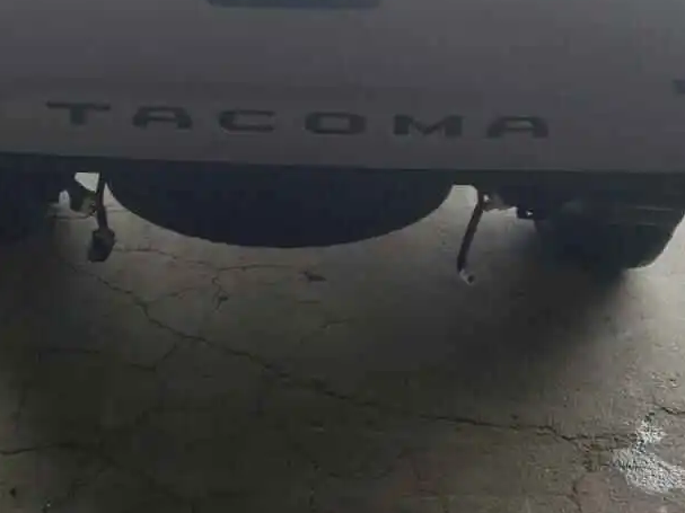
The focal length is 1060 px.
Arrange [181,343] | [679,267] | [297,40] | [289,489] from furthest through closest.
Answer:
[679,267] > [181,343] > [289,489] > [297,40]

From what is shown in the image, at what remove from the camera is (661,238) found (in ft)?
10.3

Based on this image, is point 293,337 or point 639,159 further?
point 293,337

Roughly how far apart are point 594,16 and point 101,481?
151 centimetres

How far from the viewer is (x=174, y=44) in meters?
1.97

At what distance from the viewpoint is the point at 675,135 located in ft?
7.03

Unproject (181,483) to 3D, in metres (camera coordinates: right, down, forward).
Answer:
(-0.38, 0.53, 2.51)

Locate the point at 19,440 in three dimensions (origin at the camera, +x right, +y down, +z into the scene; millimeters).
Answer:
(-794, 450, 2597)

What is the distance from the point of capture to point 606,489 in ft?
8.56

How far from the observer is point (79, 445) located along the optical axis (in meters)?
2.60

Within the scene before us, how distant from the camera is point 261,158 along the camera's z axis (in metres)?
2.12

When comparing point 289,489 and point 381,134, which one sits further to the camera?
point 289,489

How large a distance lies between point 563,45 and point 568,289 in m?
1.47

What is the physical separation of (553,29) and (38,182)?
1306 millimetres

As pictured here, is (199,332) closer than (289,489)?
No

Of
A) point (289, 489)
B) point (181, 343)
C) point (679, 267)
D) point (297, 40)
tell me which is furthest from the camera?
point (679, 267)

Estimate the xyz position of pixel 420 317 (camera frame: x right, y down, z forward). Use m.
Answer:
(0.23, 0.17, 3.19)

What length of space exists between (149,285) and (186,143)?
122 cm

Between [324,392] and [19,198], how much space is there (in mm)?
1058

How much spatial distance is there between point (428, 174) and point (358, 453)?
0.82m

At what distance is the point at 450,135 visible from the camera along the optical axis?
2.11 meters

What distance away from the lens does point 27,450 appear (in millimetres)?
2568

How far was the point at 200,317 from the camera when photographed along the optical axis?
3.10 metres
